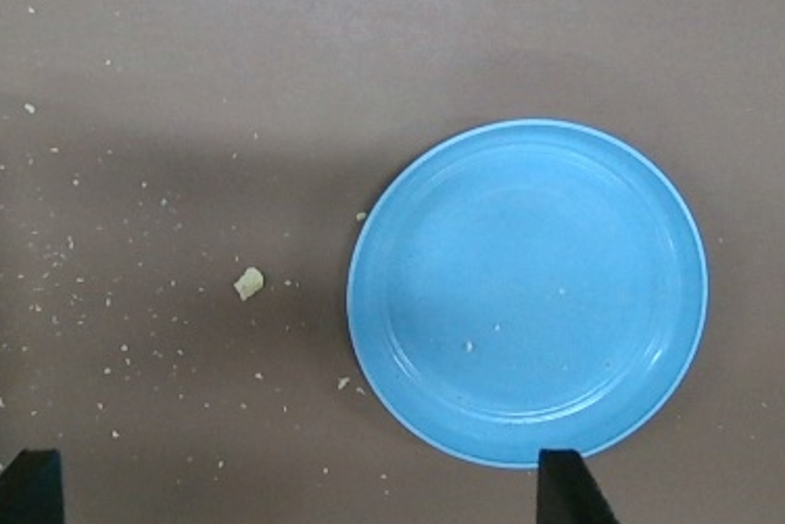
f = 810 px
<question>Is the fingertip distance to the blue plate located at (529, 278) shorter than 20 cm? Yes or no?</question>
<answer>no</answer>
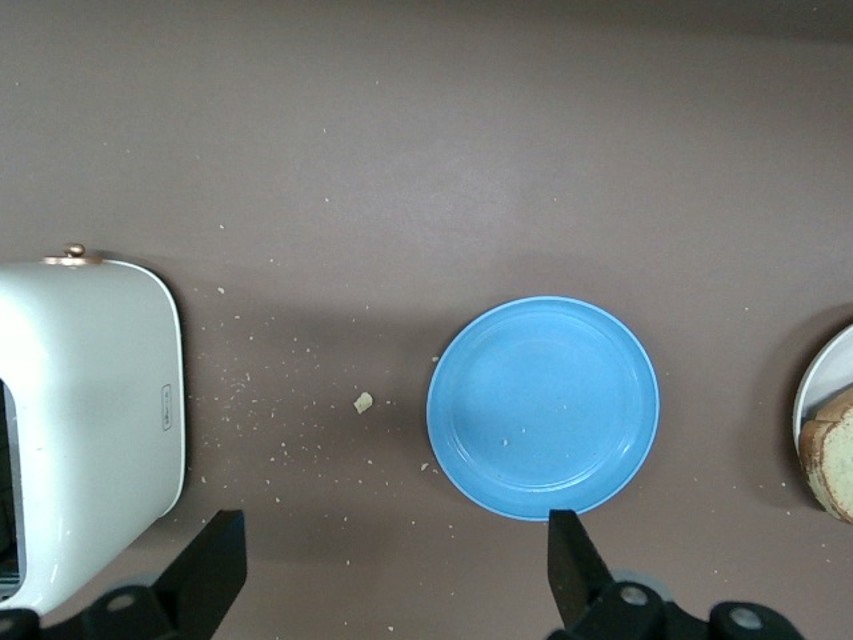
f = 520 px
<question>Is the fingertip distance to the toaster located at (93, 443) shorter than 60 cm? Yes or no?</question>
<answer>yes</answer>
